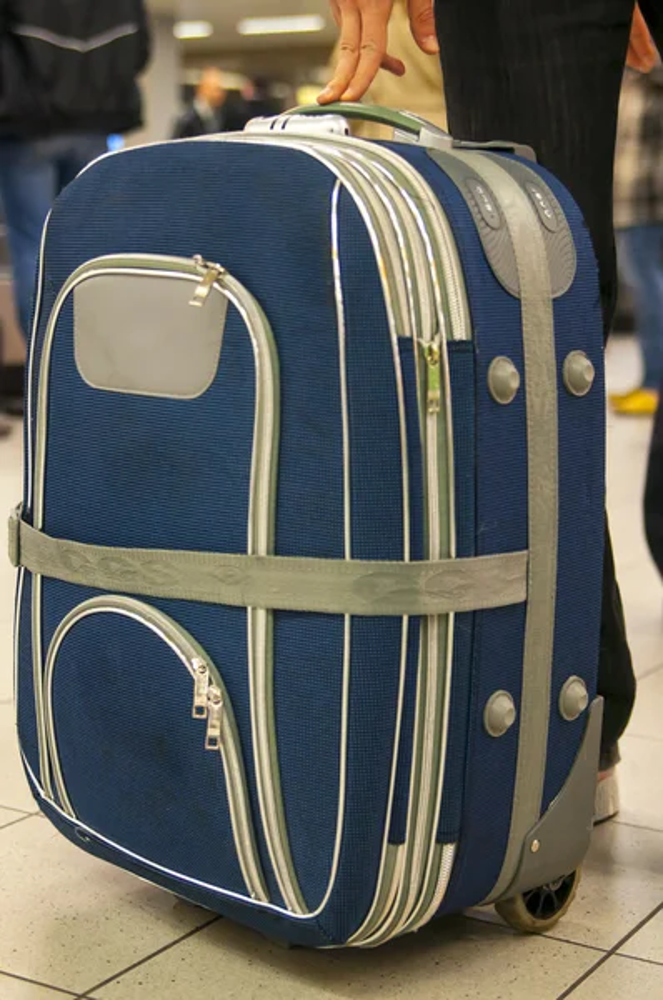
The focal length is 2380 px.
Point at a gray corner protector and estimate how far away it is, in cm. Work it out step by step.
Location: (563, 819)
Endpoints: (512, 897), (602, 699)
Size in the image = √((602 - 512)² + (897 - 699)²) = 217 px
True size ≈ 17.3 cm
Distance from the camera = focal length × true size / size in the image = 2380 × 17.3 / 217 = 189.7 cm
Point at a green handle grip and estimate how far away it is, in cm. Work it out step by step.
Location: (365, 115)
Endpoints: (287, 112), (433, 125)
Size in the image = √((433 - 287)² + (125 - 112)²) = 147 px
True size ≈ 11.7 cm
Distance from the camera = focal length × true size / size in the image = 2380 × 11.7 / 147 = 189.4 cm
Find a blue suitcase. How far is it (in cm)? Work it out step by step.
Location: (317, 525)
Endpoints: (304, 119), (330, 945)
Size in the image = √((330 - 304)² + (945 - 119)²) = 826 px
True size ≈ 62.4 cm
Distance from the camera = focal length × true size / size in the image = 2380 × 62.4 / 826 = 179.8 cm
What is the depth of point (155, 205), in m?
1.830
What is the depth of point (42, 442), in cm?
193.3
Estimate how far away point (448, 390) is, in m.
1.736
